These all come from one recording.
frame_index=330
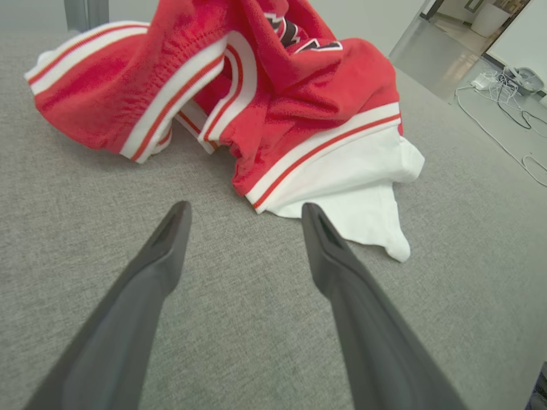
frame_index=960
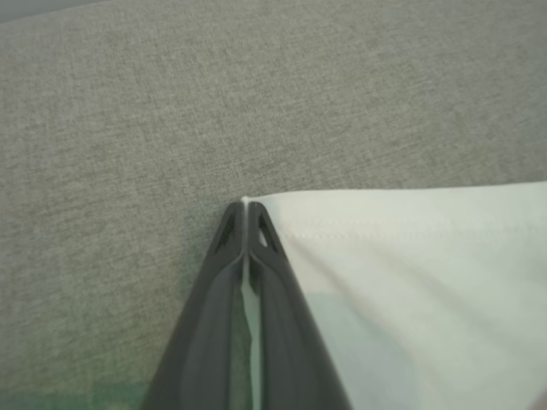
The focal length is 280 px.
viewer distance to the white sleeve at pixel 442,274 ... 118 millimetres.
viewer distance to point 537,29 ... 151 millimetres.
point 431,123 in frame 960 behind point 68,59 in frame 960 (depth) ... 23 millimetres.
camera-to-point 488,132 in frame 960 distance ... 122 millimetres.
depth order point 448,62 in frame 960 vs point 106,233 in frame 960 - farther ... Point 448,62 in frame 960.
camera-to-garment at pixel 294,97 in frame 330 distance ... 181 millimetres.
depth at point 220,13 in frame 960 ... 113 millimetres.
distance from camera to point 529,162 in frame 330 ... 1623 millimetres.
